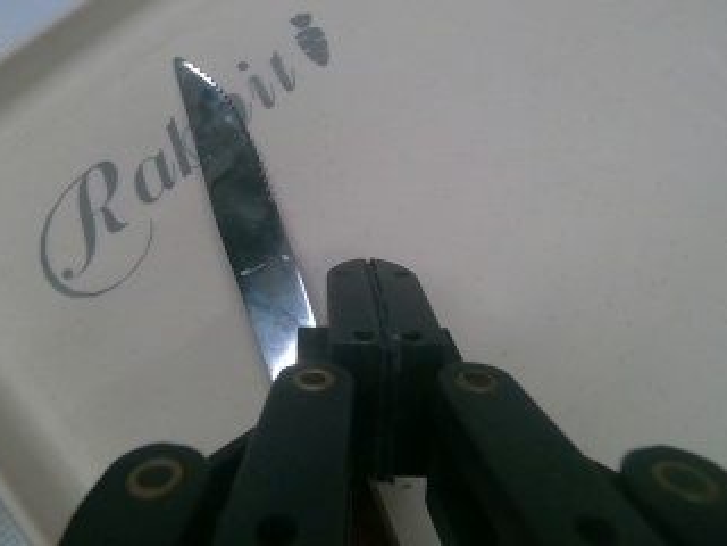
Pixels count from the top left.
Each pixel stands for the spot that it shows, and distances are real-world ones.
From the spot at [544, 392] to the spot at [437, 331] it is 46 millimeters.
Of the spot at [366, 469] and the spot at [85, 487], the lower depth value goes to the spot at [366, 469].
The actual distance between the spot at [151, 126] and the spot at [366, 469] is close to 105 millimeters.
In this image, the depth of the spot at [105, 458] is roughly 102 millimeters.
Straight-line distance, the spot at [282, 87] to the spot at [85, 487]: 110 millimeters.
Between the spot at [437, 331] and the spot at [544, 392], the nearer to the camera turns out to be the spot at [437, 331].
In this image, the depth of the spot at [151, 126] is roughly 129 millimeters.
